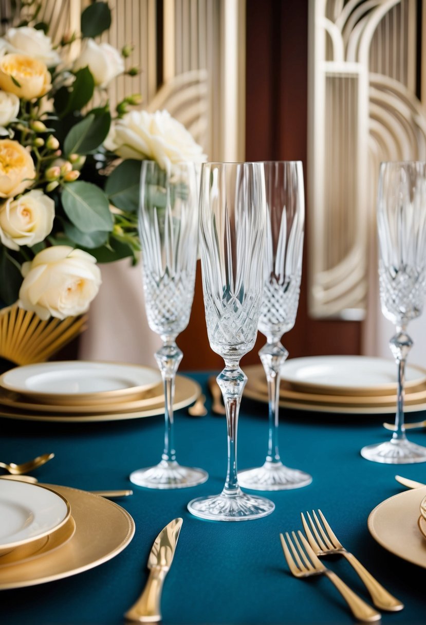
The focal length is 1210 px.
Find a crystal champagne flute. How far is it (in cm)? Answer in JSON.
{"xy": [233, 307], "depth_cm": 85.0}
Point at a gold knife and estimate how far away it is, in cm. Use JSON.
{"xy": [156, 574], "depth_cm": 73.6}
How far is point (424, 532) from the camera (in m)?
0.765
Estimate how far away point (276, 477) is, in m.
0.949
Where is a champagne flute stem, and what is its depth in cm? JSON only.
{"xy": [232, 407], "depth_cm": 87.3}
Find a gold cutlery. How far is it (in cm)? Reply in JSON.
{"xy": [334, 546], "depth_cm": 77.9}
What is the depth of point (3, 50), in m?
1.031
